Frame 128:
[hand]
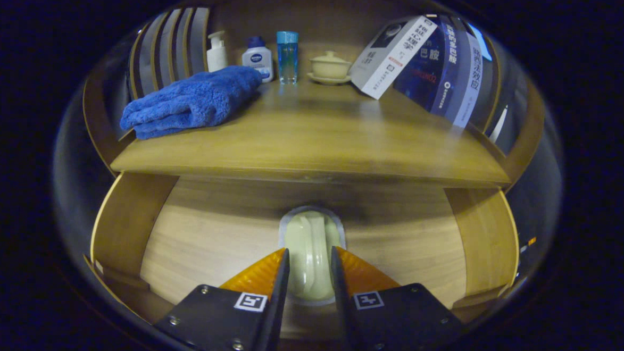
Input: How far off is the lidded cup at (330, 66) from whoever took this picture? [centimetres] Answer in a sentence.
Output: The lidded cup at (330, 66) sits 24.5 cm from the camera.
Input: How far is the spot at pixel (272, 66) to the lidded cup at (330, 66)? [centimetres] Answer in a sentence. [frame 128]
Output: Between the spot at pixel (272, 66) and the lidded cup at (330, 66), the distance is 12.5 cm.
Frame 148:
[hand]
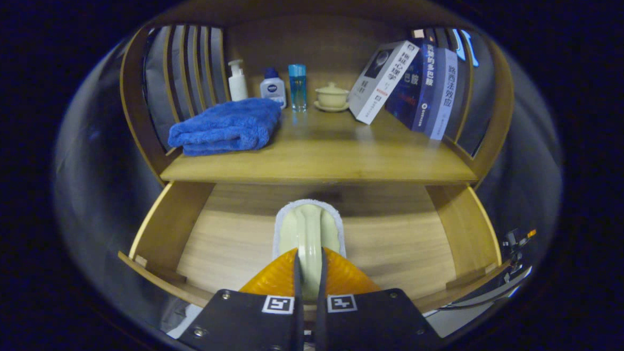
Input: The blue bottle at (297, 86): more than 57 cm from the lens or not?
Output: Nope.
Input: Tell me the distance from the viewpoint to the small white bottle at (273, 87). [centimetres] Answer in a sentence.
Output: From the lens, the small white bottle at (273, 87) is about 36.5 cm away.
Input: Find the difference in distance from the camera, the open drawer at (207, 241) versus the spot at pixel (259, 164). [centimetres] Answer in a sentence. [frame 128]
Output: The difference in camera distance, the open drawer at (207, 241) minus the spot at pixel (259, 164), is 6.8 cm.
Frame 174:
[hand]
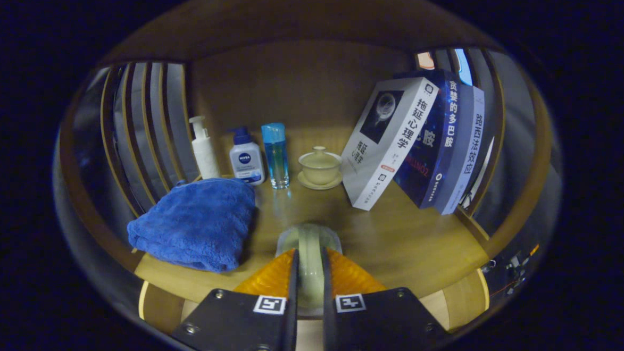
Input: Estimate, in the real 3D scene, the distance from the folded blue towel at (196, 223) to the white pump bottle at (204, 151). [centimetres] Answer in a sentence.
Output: The distance from the folded blue towel at (196, 223) to the white pump bottle at (204, 151) is 19.9 cm.
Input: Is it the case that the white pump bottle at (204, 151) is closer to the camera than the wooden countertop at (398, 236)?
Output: Nope.
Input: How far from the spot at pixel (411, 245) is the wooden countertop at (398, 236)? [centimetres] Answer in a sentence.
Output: The wooden countertop at (398, 236) and the spot at pixel (411, 245) are 2.6 cm apart.
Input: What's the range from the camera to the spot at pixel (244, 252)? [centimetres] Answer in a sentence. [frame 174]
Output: Along the camera's viewing axis, the spot at pixel (244, 252) is 18.9 cm out.
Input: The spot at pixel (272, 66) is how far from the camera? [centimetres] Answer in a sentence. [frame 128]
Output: The camera depth at the spot at pixel (272, 66) is 28.3 cm.
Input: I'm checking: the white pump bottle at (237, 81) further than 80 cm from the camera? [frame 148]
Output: Nope.
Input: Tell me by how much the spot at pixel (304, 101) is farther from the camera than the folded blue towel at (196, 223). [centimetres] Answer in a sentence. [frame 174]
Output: Taking the folded blue towel at (196, 223) as the reference, the spot at pixel (304, 101) is farther away by 17.4 cm.
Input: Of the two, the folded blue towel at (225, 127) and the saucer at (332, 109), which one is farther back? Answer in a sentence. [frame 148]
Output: Comparing how far the folded blue towel at (225, 127) and the saucer at (332, 109) are from the camera, the farther is the saucer.
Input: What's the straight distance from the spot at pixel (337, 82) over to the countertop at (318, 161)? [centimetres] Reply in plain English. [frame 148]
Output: Straight-line distance, the spot at pixel (337, 82) to the countertop at (318, 161): 33.9 cm.
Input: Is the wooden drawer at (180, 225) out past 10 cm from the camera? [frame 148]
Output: Yep.
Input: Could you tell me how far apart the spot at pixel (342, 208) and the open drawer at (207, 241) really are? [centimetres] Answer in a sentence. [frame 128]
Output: As the crow flies, the spot at pixel (342, 208) to the open drawer at (207, 241) is 18.7 cm.
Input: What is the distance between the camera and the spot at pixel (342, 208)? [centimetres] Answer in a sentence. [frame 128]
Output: The distance between the lens and the spot at pixel (342, 208) is 22.4 cm.
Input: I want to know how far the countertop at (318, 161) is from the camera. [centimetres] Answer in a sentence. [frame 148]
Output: The countertop at (318, 161) lies at roughly 22.3 cm from the camera.
